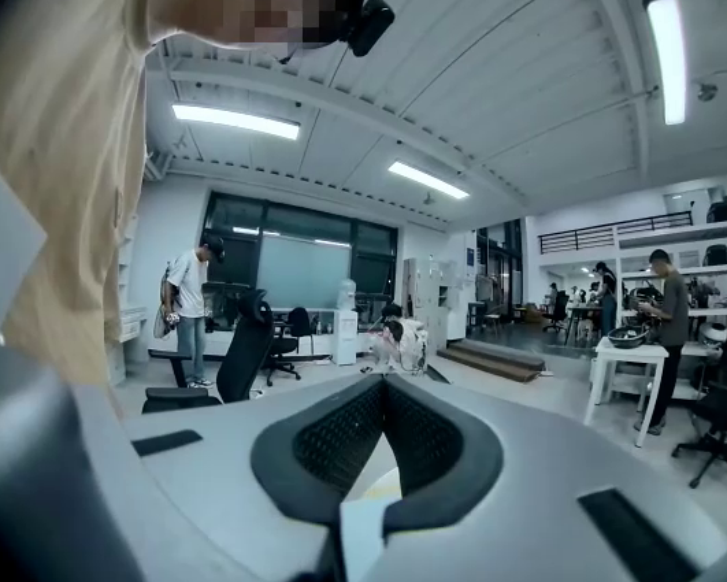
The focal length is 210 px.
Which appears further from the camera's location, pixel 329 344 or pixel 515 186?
pixel 329 344

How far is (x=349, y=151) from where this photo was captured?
2.400 meters

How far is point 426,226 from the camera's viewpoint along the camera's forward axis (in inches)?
169.33

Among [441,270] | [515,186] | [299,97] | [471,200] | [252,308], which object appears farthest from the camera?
[441,270]

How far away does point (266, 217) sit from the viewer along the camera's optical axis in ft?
11.933

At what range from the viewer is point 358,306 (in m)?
4.231

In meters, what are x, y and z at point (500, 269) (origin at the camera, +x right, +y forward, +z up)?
(3.751, 4.954, 0.553)

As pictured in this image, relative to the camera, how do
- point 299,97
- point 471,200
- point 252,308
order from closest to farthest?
point 252,308 < point 299,97 < point 471,200

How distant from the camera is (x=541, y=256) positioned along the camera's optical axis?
176.84 inches

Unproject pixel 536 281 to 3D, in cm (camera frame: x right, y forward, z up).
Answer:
(461.8, 448.5, 17.2)

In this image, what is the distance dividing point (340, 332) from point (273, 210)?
2.580 m

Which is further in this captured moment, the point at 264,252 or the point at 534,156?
the point at 264,252

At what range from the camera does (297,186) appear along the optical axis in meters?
3.373

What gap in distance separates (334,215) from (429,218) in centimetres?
206.8

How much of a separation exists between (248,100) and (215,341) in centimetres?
337.4

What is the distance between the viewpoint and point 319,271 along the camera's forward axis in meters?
4.028

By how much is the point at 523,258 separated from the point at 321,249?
17.390 feet

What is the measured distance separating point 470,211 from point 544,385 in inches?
133.74

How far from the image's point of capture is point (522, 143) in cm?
162.2

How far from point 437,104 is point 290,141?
1853 mm

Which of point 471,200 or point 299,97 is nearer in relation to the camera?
point 299,97

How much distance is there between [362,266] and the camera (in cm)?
424.9

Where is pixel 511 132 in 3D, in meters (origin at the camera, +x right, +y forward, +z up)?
(1.565, 1.523, 1.707)
